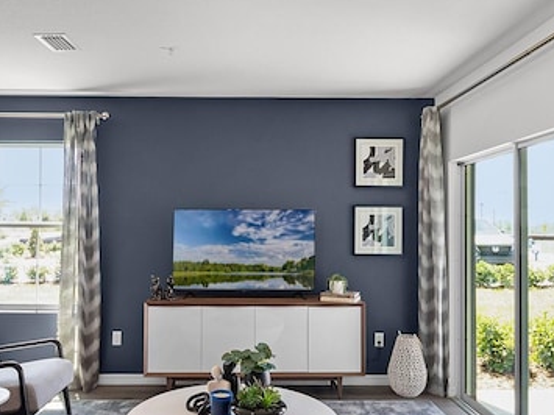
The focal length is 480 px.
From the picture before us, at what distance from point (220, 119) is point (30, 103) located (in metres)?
1.75

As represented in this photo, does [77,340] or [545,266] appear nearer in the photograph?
[545,266]

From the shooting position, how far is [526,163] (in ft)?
10.4

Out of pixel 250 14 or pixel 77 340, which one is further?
pixel 77 340

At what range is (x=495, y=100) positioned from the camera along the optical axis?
11.1 ft

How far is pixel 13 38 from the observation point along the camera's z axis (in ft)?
9.61

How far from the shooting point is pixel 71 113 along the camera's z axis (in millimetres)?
4157

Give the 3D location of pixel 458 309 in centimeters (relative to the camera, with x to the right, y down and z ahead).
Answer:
(150, 86, 413)

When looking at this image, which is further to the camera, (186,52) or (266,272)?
(266,272)

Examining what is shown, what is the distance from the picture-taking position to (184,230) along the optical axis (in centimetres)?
421

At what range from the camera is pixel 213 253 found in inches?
166

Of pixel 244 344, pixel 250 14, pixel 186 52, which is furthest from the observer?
pixel 244 344

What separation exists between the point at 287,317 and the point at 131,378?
1.52m

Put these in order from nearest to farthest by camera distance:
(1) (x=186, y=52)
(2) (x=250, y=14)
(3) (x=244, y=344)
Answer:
1. (2) (x=250, y=14)
2. (1) (x=186, y=52)
3. (3) (x=244, y=344)

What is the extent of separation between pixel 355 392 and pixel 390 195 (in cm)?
177

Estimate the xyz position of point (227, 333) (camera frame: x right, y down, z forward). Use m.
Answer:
(-0.42, 1.04, 3.95)

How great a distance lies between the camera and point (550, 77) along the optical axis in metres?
2.77

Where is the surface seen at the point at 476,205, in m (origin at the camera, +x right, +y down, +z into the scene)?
(1.59, -0.02, 3.96)

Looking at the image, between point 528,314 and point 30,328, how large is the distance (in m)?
3.97

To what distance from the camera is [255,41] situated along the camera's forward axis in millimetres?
3031

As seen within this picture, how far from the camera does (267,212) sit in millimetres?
4272

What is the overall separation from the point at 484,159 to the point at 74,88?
11.2ft

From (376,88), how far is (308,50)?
1.12 meters
